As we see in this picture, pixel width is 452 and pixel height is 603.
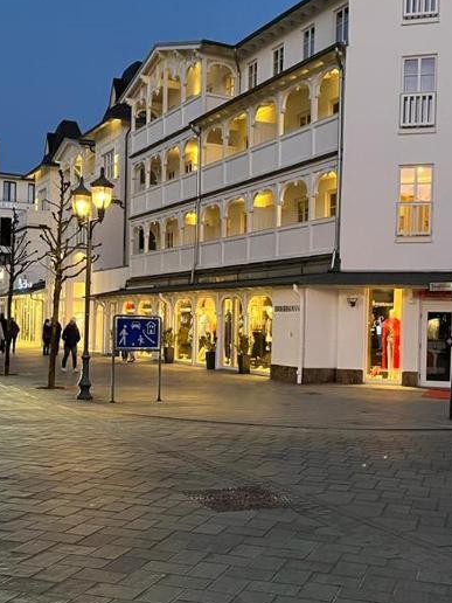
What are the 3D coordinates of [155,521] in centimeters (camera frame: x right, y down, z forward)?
(-64, 200, 690)

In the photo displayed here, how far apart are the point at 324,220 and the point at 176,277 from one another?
40.3 ft

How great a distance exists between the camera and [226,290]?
30607mm

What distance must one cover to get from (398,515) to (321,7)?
79.8 feet

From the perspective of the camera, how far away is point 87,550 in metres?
5.91

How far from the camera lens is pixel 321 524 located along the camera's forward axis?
701cm

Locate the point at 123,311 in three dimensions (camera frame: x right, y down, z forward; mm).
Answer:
(-5667, 560, 42375)

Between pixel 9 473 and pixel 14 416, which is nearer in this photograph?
pixel 9 473

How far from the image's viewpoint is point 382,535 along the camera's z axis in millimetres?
6643

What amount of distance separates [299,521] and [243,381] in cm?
1850

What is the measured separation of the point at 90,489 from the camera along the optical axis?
27.1 ft

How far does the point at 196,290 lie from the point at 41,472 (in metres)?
23.4

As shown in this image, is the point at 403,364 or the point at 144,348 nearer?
the point at 144,348

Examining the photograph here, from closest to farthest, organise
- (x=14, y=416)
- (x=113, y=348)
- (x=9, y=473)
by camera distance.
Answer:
1. (x=9, y=473)
2. (x=14, y=416)
3. (x=113, y=348)

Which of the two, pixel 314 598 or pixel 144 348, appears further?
pixel 144 348

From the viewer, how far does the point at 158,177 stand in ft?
135

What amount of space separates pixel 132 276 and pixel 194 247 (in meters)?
7.84

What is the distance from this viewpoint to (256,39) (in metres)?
32.4

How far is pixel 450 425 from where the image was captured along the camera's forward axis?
1486cm

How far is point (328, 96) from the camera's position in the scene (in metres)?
28.0

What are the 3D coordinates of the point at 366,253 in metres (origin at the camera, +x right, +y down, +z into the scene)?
(4.45, -1.53, 24.33)

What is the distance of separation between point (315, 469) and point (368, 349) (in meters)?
15.6

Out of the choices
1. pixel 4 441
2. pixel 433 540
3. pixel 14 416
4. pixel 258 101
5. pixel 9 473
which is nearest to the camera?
pixel 433 540
